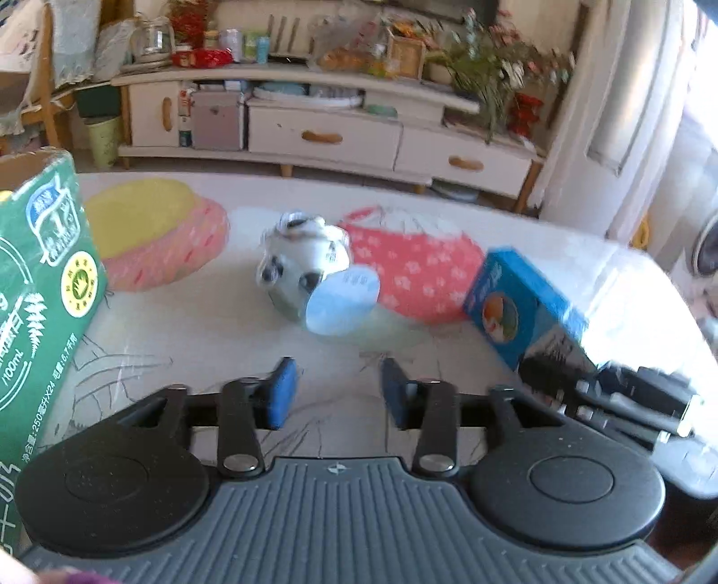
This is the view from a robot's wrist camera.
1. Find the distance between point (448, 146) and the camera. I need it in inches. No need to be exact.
44 inches
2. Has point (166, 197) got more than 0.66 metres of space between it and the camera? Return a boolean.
false
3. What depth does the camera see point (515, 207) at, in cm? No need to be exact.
130 centimetres
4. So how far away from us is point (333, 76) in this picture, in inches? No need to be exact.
39 inches
